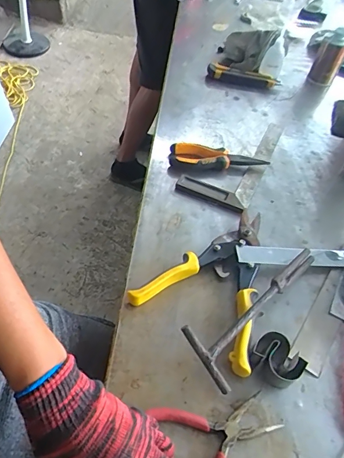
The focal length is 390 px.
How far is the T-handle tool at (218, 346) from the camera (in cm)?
47.3
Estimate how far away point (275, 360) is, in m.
0.421
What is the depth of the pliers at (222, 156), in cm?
65.4
